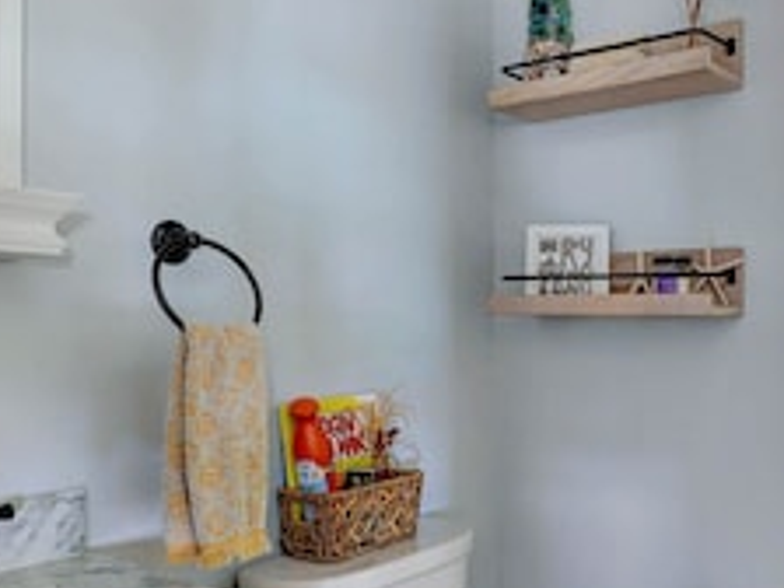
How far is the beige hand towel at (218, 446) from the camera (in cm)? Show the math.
Endpoints: (218, 323), (218, 568)
Real span ≈ 33.4 cm
Span in pixels = 568 - 323 = 245 px
Focal length ≈ 860 px
Depth = focal length × real span / span in pixels = 860 × 33.4 / 245 = 117.2 cm
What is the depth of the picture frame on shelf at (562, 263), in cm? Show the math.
Endpoints: (524, 258), (610, 258)
Real span ≈ 17.8 cm
Span in pixels = 610 - 524 = 86 px
Depth = focal length × real span / span in pixels = 860 × 17.8 / 86 = 178.0 cm
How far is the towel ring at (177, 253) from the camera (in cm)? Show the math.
Endpoints: (149, 285), (262, 285)
Real span ≈ 17.1 cm
Span in pixels = 262 - 149 = 113 px
Depth = focal length × real span / span in pixels = 860 × 17.1 / 113 = 130.1 cm
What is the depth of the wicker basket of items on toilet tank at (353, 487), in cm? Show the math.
Endpoints: (348, 396), (348, 561)
Real span ≈ 27.5 cm
Span in pixels = 561 - 396 = 165 px
Depth = focal length × real span / span in pixels = 860 × 27.5 / 165 = 143.3 cm
